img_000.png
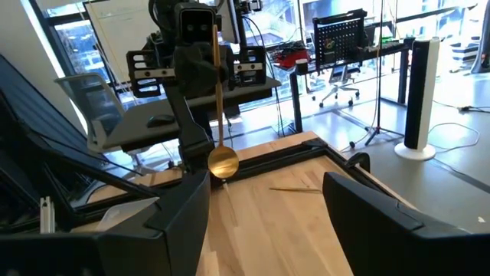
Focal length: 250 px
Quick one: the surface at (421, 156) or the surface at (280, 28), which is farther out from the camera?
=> Seen from the camera, of the surface at (280, 28) and the surface at (421, 156) the further one is the surface at (280, 28).
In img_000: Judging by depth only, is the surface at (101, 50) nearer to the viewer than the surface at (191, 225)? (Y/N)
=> N
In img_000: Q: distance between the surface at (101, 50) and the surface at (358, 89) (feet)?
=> distance from the surface at (101, 50) to the surface at (358, 89) is roughly 11.1 feet
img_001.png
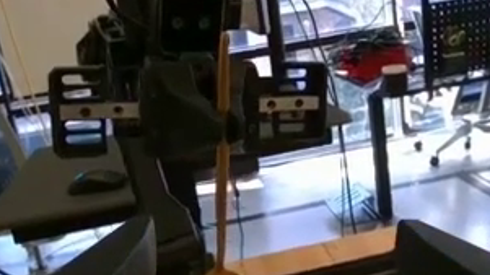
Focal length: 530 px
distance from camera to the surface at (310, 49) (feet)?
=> The distance between the lens and the surface at (310, 49) is 11.4 feet.
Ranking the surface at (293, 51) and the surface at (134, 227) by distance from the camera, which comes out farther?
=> Depth comparison of the surface at (293, 51) and the surface at (134, 227): the farther is the surface at (293, 51).
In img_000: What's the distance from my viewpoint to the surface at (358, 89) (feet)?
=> The camera sees the surface at (358, 89) at a depth of 11.7 feet.
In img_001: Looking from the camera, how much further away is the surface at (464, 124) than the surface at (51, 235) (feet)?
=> The surface at (464, 124) sits deeper in the scene than the surface at (51, 235), by 8.2 feet.
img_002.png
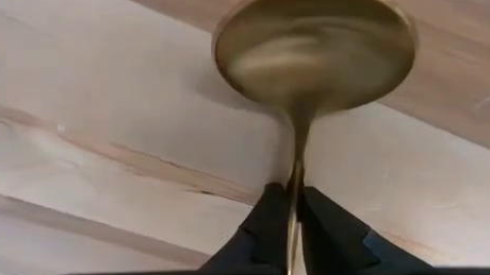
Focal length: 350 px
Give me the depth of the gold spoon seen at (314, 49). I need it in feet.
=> The scene depth at the gold spoon seen at (314, 49) is 0.2 feet.
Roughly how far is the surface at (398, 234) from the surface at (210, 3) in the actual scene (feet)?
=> The surface at (398, 234) and the surface at (210, 3) sit about 0.3 feet from each other.
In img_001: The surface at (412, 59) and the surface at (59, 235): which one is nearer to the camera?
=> The surface at (412, 59) and the surface at (59, 235) differ in depth, and the closer of them is the surface at (59, 235).
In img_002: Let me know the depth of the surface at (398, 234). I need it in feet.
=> Along the camera's viewing axis, the surface at (398, 234) is 0.3 feet out.
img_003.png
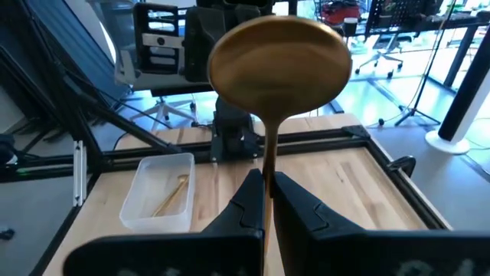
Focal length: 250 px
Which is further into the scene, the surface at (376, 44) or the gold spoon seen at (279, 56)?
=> From the camera's viewpoint, the farther of the surface at (376, 44) and the gold spoon seen at (279, 56) is the surface at (376, 44).
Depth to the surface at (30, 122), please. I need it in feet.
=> The picture puts the surface at (30, 122) at a depth of 8.3 feet.
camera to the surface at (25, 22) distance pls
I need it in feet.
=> The scene depth at the surface at (25, 22) is 1.5 feet.
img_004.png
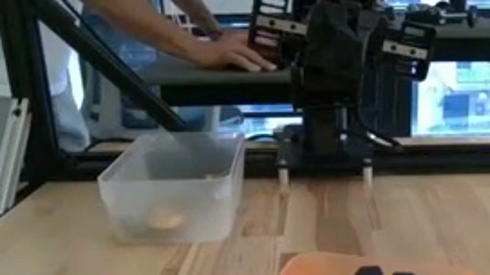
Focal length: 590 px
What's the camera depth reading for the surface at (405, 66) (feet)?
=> Looking through the camera, the surface at (405, 66) is about 1.9 feet away.
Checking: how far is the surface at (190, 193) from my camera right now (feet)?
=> The distance between the camera and the surface at (190, 193) comes out to 1.9 feet.
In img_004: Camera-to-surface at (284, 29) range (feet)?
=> The surface at (284, 29) lies at roughly 1.9 feet from the camera.
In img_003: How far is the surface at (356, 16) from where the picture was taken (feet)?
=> The surface at (356, 16) is at a depth of 7.0 feet.
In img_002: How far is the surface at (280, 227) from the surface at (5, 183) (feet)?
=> The distance of the surface at (280, 227) from the surface at (5, 183) is about 0.3 feet.
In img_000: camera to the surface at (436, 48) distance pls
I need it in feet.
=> The picture puts the surface at (436, 48) at a depth of 5.7 feet.
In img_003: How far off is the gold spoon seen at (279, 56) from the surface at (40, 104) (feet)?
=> The direct distance between the surface at (40, 104) and the gold spoon seen at (279, 56) works out to 10.2 feet.
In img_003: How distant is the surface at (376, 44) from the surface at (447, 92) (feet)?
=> Taking depth into account, the surface at (447, 92) and the surface at (376, 44) are 3.2 feet apart.
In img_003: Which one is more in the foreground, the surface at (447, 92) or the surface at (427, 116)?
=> For the surface at (447, 92) versus the surface at (427, 116), closer to the camera is the surface at (427, 116).
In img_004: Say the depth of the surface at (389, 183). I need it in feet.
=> The camera is separated from the surface at (389, 183) by 2.3 feet.
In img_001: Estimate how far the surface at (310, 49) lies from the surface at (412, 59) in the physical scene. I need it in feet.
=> The direct distance between the surface at (412, 59) and the surface at (310, 49) works out to 3.4 feet.
